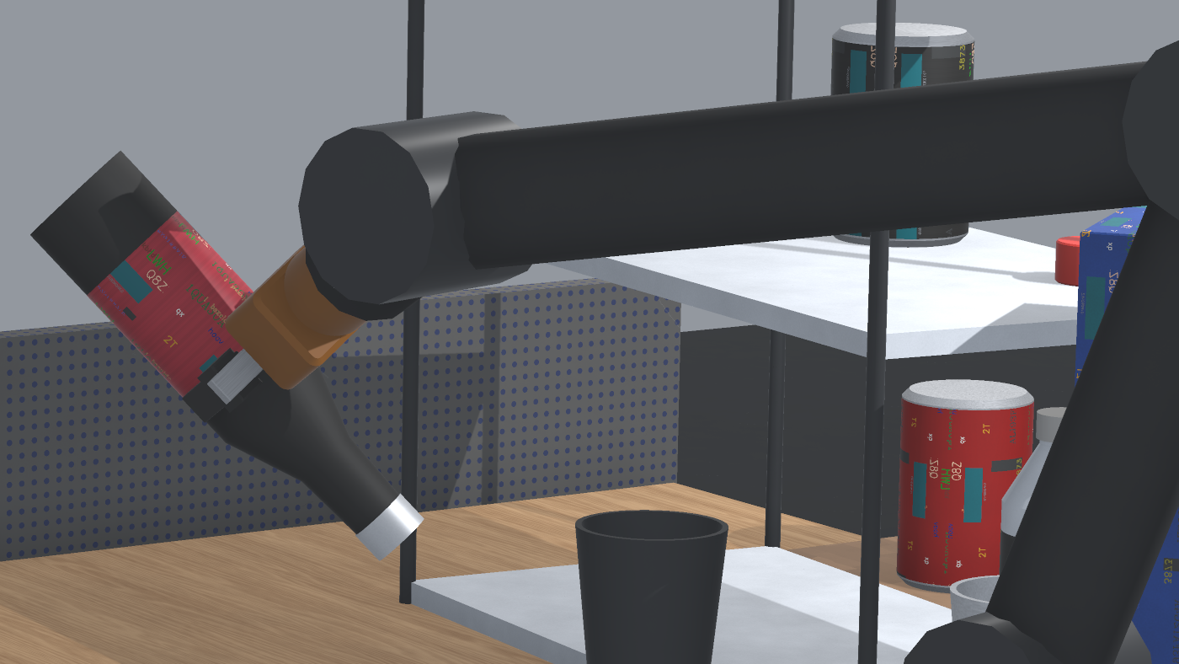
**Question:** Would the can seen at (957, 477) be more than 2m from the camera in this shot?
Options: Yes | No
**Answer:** Yes

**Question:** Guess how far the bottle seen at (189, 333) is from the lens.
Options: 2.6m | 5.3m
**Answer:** 2.6m

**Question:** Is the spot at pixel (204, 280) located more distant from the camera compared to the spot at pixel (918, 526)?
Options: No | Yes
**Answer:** No

